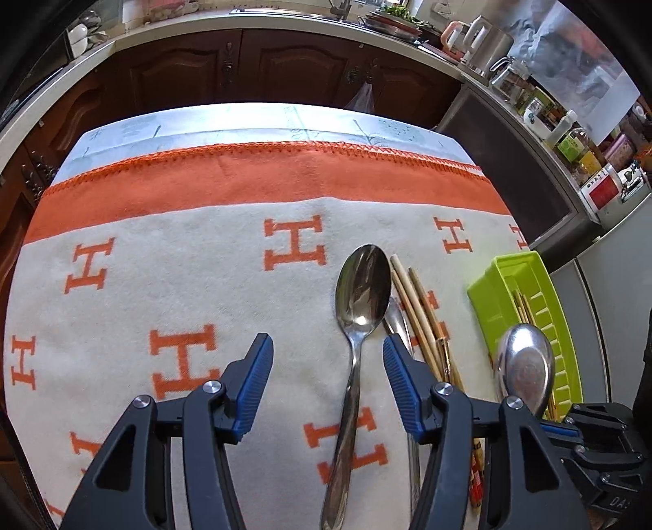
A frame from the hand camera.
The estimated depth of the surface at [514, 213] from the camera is 57.3 cm.
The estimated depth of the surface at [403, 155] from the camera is 29.5 cm.
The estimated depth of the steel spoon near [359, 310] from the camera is 16.2 cm.
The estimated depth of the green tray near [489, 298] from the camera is 18.7 cm.
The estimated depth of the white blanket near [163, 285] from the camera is 14.7 cm.
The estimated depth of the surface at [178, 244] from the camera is 16.3 cm.
